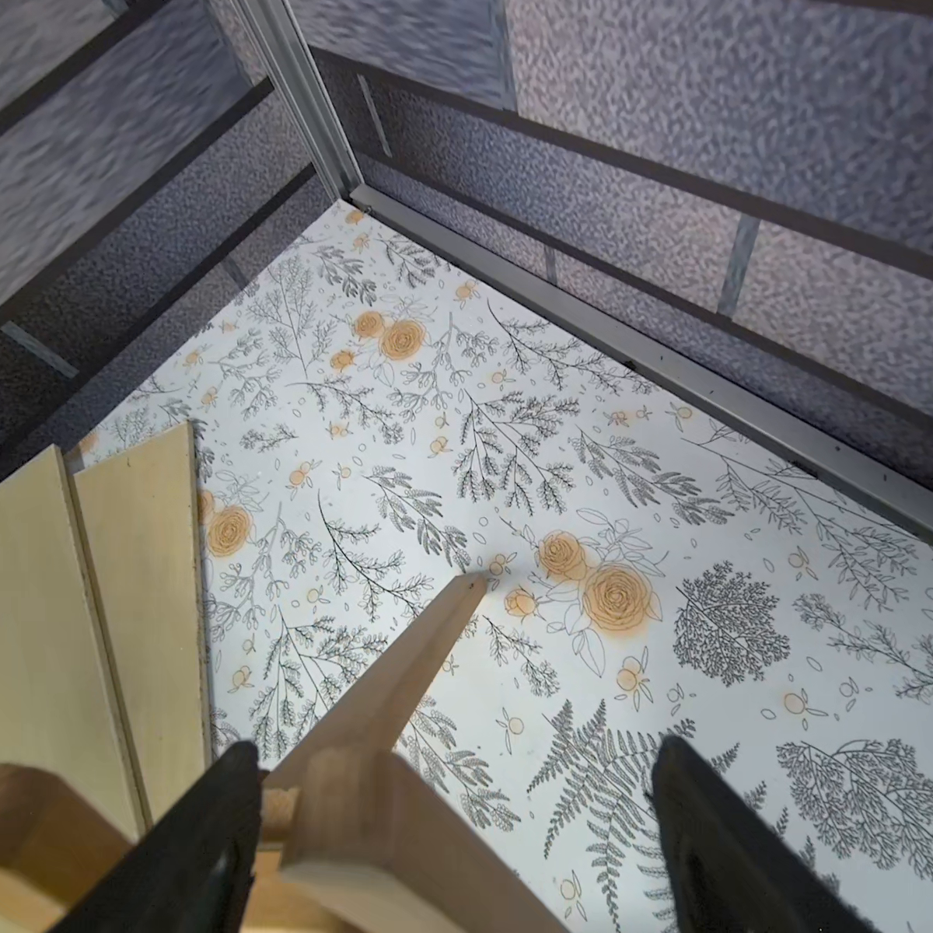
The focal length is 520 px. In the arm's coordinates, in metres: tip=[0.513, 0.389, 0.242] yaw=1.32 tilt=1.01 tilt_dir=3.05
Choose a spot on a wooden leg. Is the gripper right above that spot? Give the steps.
Wooden leg: at (384, 853)
Going straight down, the gripper lands at: (454, 768)
Error right in the picture ≈ -0.005 m
Error up in the picture ≈ -0.010 m
Picture right, in the arm's axes = (cos(yaw), sin(yaw)) = (cos(1.32), sin(1.32)) = (0.248, 0.969)
Picture up, in the arm's axes = (-sin(yaw), cos(yaw)) = (-0.969, 0.248)
Move = error right × picture right + error up × picture up = -0.005 × (0.248, 0.969) + (-0.010) × (-0.969, 0.248) = (0.008, -0.007) m
Target = tip + move = (0.513, 0.389) + (0.008, -0.007) = (0.521, 0.382) m
Distance to move = √(0.008² + (-0.007)²) = 0.011 m
Lined up (within 0.02 m)? 0.011 < 0.02, so yes
